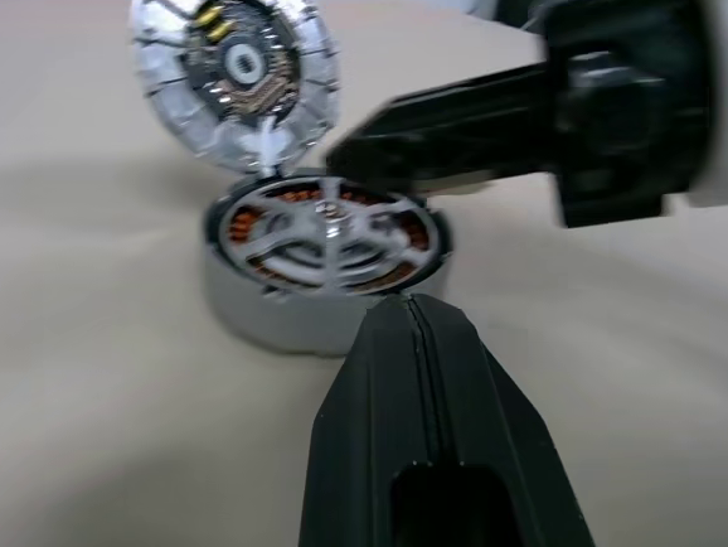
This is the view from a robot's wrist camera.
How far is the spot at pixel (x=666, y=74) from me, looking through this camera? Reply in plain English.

The camera is separated from the spot at pixel (x=666, y=74) by 108 mm.

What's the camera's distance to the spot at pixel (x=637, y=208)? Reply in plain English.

The distance between the lens and the spot at pixel (x=637, y=208) is 132 mm.

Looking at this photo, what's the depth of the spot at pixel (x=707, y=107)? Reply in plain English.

The spot at pixel (x=707, y=107) sits 110 mm from the camera.

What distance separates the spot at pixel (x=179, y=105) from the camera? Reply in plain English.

The spot at pixel (x=179, y=105) lies at roughly 190 mm from the camera.

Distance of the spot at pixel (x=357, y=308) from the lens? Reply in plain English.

The depth of the spot at pixel (x=357, y=308) is 159 mm.

